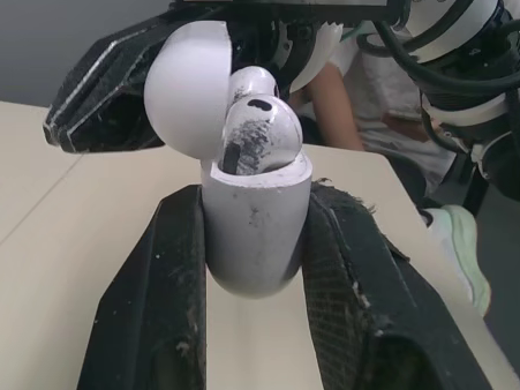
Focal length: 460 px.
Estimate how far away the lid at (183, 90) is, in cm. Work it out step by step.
Actual size ~ 1.6 cm
Edges: (144, 90), (230, 90)
Size in pixels = 230 - 144 = 86 px
Distance = focal length * actual size / size in pixels = 460 * 1.6 / 86 = 8.6 cm
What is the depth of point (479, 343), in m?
0.311
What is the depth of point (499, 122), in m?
0.265
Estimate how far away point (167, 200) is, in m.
0.085
